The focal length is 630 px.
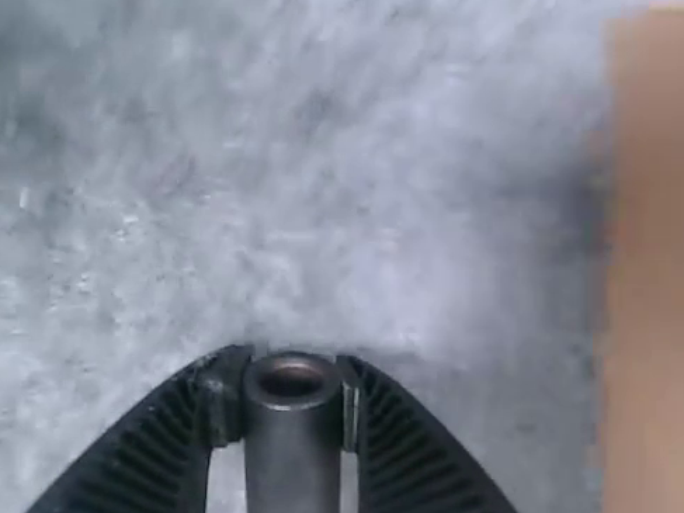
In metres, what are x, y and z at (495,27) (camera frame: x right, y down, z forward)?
(0.027, -0.040, 0.112)

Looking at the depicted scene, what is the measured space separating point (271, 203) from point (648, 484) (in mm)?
91

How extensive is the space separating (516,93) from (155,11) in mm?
64

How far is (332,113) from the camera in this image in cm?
11.4

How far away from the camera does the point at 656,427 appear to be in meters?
0.117

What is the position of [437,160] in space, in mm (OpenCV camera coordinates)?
(18, -18, 120)

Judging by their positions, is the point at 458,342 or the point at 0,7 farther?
the point at 458,342

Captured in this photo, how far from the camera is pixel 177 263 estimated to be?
12.1cm

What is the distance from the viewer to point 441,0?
10.9 centimetres

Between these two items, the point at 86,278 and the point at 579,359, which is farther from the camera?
the point at 579,359

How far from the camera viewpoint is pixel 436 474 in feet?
0.307

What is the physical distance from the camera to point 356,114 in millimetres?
114

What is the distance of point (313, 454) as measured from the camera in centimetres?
11.3

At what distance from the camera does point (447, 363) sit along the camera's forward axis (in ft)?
0.450

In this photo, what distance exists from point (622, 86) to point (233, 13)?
0.222 feet

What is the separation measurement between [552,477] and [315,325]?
0.072 m
